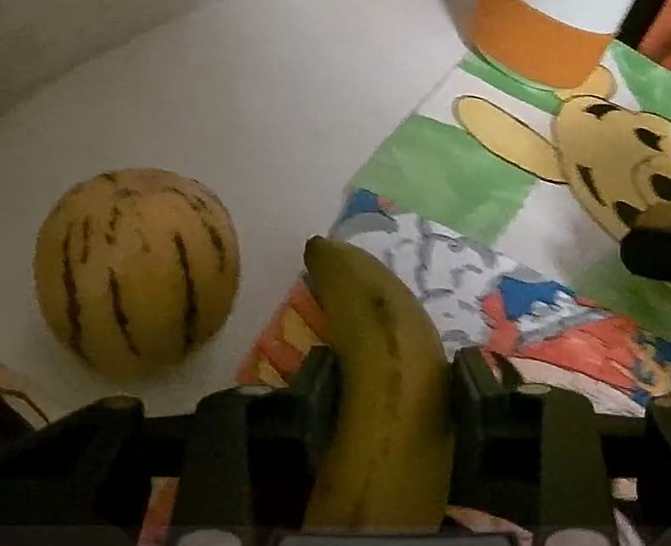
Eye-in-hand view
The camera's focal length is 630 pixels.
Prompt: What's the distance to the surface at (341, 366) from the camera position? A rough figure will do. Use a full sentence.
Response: The z-distance from the camera to the surface at (341, 366) is 14 centimeters.

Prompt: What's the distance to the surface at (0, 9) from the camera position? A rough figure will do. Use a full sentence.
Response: The z-distance from the camera to the surface at (0, 9) is 15 centimeters.

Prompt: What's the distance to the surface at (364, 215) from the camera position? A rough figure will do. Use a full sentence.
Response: The z-distance from the camera to the surface at (364, 215) is 22 centimeters.

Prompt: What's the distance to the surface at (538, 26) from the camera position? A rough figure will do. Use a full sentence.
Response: The z-distance from the camera to the surface at (538, 26) is 30 centimeters.

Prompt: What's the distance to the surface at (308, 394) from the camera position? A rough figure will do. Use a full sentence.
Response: The z-distance from the camera to the surface at (308, 394) is 12 centimeters.

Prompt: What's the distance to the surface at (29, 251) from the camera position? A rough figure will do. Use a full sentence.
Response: The z-distance from the camera to the surface at (29, 251) is 18 centimeters.

